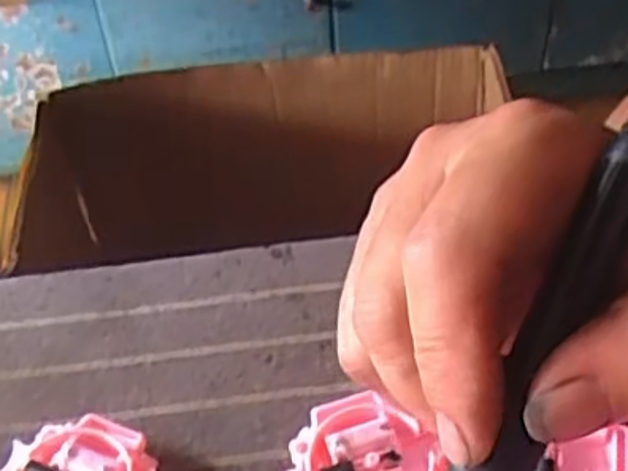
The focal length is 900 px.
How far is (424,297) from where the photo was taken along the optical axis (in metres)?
0.18

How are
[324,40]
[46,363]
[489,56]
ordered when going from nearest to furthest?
[46,363]
[489,56]
[324,40]

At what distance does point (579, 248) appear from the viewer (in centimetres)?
19.1

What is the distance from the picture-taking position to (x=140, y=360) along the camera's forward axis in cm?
34.8

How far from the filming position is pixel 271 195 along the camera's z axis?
0.87m

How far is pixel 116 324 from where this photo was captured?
0.36 meters

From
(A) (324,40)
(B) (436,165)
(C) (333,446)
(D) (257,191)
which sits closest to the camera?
(B) (436,165)

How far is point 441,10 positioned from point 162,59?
0.43 m

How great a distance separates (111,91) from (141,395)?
0.51 meters

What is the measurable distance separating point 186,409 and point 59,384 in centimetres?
5.3

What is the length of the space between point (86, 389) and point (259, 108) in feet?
1.64

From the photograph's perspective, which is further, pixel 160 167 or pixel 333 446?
pixel 160 167

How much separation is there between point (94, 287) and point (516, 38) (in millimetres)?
1189

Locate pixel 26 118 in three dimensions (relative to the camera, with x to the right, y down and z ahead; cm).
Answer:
(-44.4, -18.1, 138.8)

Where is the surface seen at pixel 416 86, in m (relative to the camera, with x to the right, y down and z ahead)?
(0.092, -0.134, 0.813)

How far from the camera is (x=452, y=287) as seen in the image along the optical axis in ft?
0.58

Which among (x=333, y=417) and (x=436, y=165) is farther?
(x=333, y=417)

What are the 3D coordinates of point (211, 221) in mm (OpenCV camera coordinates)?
(-101, -14, 891)

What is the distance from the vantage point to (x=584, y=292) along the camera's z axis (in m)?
0.19

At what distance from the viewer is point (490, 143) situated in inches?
7.69

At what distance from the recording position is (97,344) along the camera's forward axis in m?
0.35

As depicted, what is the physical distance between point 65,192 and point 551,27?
2.960 ft

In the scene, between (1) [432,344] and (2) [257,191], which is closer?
(1) [432,344]
